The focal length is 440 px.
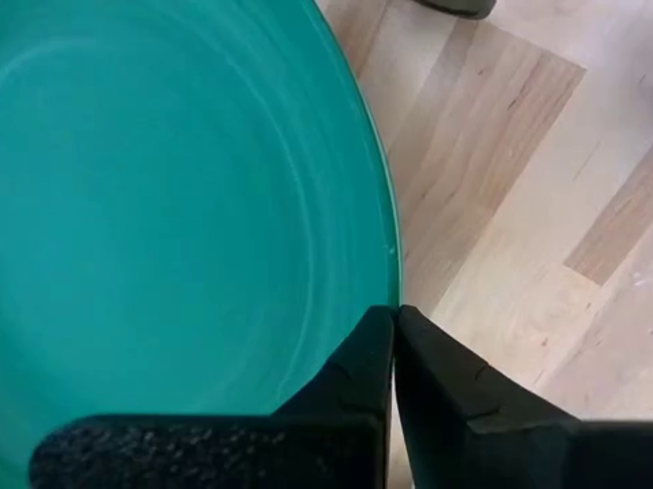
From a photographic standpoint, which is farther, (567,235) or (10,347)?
(10,347)

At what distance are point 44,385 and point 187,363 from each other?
0.239ft

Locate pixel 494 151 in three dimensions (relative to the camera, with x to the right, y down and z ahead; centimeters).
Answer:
(5.8, -3.2, 15.1)

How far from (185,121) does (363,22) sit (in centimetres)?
7.2

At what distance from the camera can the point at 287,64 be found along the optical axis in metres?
0.134

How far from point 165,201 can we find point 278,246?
0.047 metres

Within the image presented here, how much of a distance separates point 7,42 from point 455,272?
0.188m

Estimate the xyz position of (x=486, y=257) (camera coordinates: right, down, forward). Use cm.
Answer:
(5.9, 0.5, 16.1)

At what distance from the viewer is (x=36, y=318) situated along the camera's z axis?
19.3 cm

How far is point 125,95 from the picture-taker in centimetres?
16.0

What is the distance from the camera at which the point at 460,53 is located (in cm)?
14.8

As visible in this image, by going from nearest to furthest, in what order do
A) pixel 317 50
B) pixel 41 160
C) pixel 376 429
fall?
pixel 376 429
pixel 317 50
pixel 41 160

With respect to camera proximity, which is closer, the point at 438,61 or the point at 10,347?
the point at 438,61

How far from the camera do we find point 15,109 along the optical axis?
0.173m

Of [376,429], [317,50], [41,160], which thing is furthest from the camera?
[41,160]

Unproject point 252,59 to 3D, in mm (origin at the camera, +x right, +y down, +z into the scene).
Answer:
(-23, -58, 139)

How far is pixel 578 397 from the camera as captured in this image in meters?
0.162

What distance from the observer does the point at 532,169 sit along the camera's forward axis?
149mm

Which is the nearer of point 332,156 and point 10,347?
point 332,156

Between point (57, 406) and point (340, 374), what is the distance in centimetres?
18.4

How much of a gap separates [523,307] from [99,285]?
0.548 feet

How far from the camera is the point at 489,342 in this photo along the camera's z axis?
168 millimetres

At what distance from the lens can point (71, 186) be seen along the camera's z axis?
175 mm
